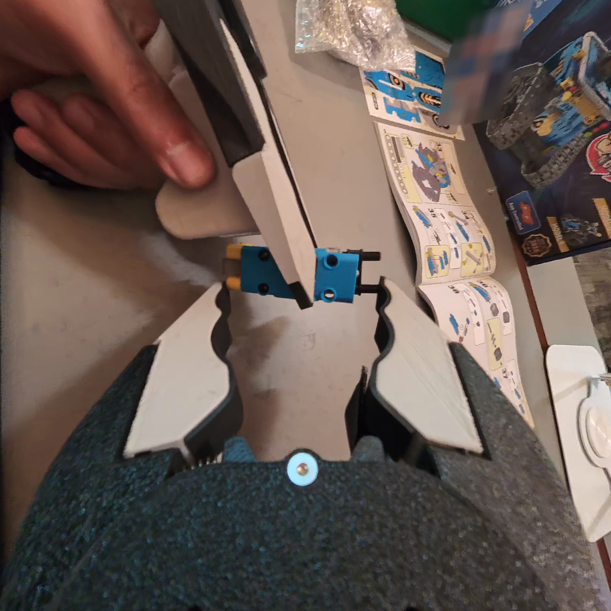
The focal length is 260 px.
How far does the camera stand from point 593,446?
32.6 centimetres

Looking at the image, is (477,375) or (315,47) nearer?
(477,375)

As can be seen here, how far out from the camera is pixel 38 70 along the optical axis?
10.3cm

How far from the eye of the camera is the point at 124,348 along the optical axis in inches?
5.75

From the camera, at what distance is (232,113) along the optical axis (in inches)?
3.23

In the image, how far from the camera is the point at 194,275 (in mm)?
170

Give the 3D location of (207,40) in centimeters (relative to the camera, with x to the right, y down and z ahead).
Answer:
(-2.8, -7.5, 7.2)

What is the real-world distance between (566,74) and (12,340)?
1.724 ft

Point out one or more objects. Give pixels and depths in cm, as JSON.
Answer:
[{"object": "plastic bag", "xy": [347, 30], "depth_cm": 23.8}, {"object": "sticker sheet", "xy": [403, 89], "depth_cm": 31.2}, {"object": "white board", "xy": [582, 430], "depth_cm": 32.6}, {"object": "toy box", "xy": [562, 149], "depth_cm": 29.6}, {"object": "open instruction booklet", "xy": [446, 214], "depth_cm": 28.3}]

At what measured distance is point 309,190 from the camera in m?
0.224

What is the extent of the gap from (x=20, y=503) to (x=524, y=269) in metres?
0.517

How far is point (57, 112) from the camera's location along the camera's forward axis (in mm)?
108

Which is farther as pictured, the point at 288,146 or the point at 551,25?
the point at 551,25

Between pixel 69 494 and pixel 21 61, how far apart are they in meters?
0.155

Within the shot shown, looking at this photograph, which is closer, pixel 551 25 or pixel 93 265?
pixel 93 265

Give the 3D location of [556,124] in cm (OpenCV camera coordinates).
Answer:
(28.9, -20.8, 29.5)

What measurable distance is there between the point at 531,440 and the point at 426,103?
40.9 centimetres

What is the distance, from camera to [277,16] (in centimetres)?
24.6
